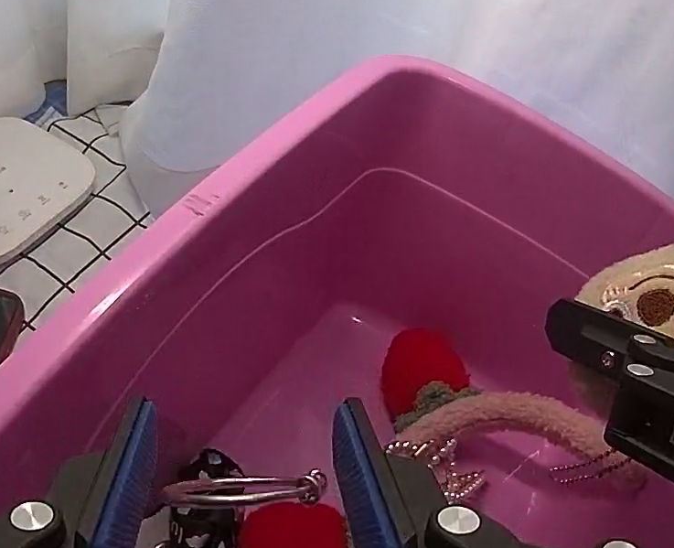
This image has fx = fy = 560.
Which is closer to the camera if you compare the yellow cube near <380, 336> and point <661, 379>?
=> Yellow cube not found.
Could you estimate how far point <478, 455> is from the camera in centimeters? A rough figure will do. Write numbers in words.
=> Thirty-four centimetres.
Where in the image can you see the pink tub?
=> <99, 299>
